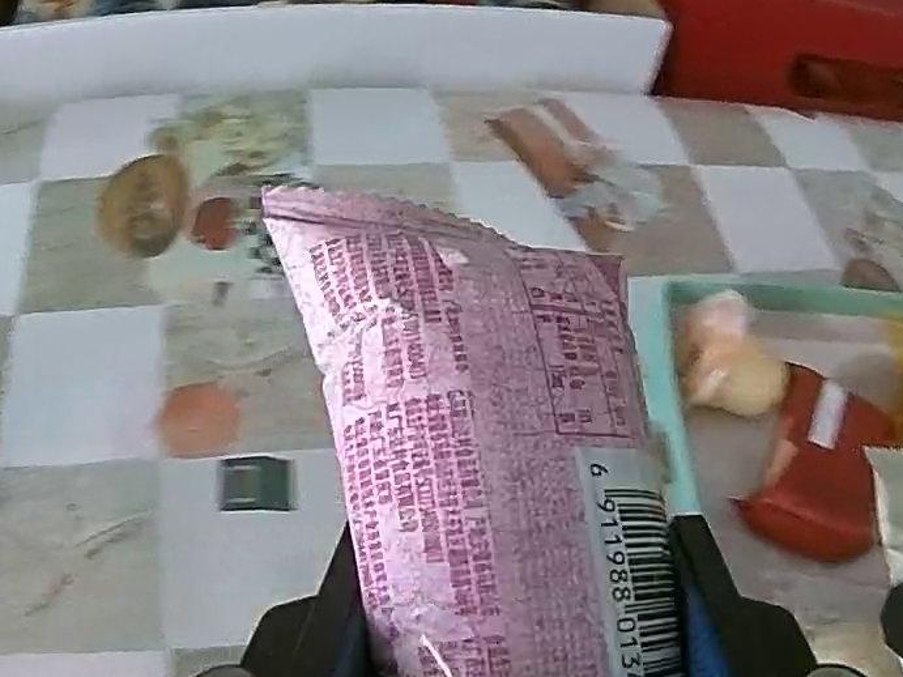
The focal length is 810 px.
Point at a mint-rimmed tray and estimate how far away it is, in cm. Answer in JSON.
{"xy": [890, 301], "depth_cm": 32.9}
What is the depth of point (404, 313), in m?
0.104
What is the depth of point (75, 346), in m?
0.268
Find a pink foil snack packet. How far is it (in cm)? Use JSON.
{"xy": [492, 481], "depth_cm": 9.7}
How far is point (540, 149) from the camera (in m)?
0.375
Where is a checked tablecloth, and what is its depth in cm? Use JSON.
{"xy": [28, 403], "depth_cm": 24.9}
